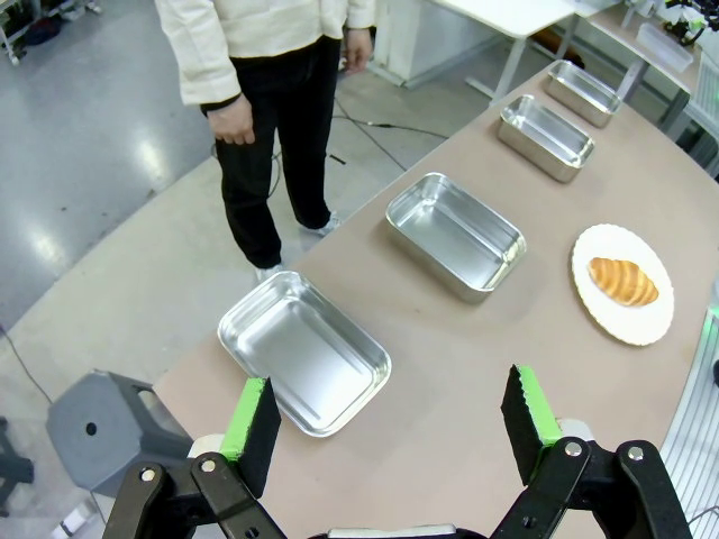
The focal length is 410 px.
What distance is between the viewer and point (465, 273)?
0.570 metres

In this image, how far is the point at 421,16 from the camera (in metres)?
1.796

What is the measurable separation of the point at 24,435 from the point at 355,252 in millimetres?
1628

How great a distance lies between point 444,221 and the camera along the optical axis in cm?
60.9

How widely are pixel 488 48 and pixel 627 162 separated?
2264 millimetres

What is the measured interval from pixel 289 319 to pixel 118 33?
333.1 cm

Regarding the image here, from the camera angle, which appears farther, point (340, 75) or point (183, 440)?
point (340, 75)

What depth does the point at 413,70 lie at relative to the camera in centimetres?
210.2

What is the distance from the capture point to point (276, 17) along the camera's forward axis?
0.664 metres

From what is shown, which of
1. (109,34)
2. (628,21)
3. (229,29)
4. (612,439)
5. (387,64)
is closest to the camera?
(612,439)

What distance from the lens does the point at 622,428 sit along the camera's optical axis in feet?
1.550

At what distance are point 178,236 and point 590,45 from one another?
3424mm

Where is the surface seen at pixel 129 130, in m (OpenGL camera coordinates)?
(-1.275, 0.804, -1.913)

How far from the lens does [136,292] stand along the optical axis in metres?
1.498

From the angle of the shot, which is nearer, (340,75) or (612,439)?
(612,439)

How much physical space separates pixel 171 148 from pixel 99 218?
0.510 metres

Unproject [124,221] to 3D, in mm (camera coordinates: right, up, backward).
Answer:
(-1081, 247, -1647)

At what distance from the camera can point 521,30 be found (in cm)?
98.8

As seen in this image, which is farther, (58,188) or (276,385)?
(58,188)

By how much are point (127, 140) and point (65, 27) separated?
7.534ft

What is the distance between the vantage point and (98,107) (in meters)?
2.011

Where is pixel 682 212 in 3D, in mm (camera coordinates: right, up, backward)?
(712, 139, -689)

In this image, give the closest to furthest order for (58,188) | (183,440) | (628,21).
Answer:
(183,440) < (628,21) < (58,188)
